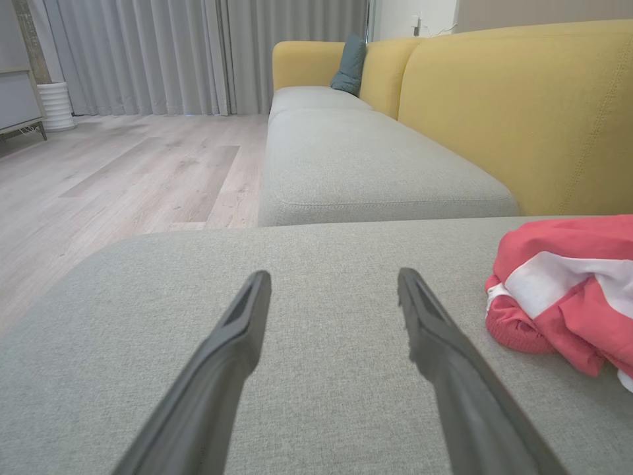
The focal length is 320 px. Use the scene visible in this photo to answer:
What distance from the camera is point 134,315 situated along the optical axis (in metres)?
0.30

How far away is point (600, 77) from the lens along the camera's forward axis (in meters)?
0.55

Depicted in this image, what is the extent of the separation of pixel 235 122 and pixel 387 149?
2.67 metres

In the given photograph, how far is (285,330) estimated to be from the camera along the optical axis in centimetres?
27.3

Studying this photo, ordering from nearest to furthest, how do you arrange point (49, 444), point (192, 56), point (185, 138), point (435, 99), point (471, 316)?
point (49, 444)
point (471, 316)
point (435, 99)
point (185, 138)
point (192, 56)

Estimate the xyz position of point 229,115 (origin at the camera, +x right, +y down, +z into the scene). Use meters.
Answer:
(-0.914, -1.287, 3.497)

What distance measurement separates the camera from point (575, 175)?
0.61 meters

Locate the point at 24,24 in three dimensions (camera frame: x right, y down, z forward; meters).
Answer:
(-2.268, -1.652, 2.515)

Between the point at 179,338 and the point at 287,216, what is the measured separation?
388mm

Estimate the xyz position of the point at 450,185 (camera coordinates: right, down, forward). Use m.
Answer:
(0.287, -0.111, 0.679)

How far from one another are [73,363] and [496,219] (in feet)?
1.77

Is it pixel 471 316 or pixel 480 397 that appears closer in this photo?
pixel 480 397

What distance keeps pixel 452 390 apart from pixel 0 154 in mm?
3014

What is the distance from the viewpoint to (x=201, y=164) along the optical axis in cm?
196.4

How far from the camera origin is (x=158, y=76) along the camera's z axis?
11.076 feet

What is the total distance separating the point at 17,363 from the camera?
0.26m

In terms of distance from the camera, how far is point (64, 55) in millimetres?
3200

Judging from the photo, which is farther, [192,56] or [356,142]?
[192,56]

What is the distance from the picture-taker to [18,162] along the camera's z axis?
1.98 m

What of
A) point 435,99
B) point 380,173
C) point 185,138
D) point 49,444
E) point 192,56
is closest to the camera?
point 49,444

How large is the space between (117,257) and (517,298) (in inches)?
17.12

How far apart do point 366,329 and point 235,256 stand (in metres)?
0.19

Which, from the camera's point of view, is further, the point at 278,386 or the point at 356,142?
the point at 356,142
